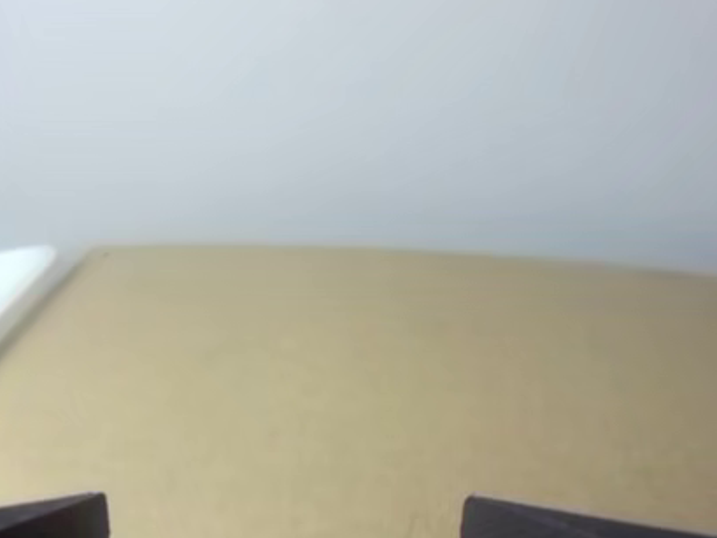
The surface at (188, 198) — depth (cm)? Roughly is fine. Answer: 68
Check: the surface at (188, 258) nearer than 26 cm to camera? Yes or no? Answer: no
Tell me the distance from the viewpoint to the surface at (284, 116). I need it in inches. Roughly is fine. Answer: 25
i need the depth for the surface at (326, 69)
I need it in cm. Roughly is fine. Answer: 62
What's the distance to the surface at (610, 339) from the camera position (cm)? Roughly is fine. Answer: 44
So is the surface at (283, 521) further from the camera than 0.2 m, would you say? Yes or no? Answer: yes
